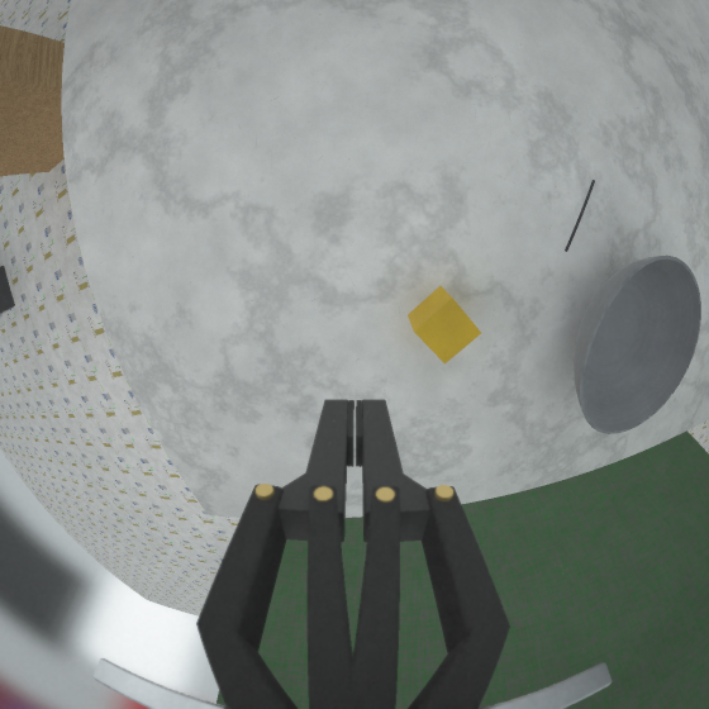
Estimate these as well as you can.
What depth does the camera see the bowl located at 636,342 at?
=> From the lens, the bowl located at 636,342 is about 24 cm away.
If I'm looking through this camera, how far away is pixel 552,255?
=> In this image, the depth of pixel 552,255 is roughly 21 cm.
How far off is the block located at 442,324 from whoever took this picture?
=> The block located at 442,324 lies at roughly 21 cm from the camera.
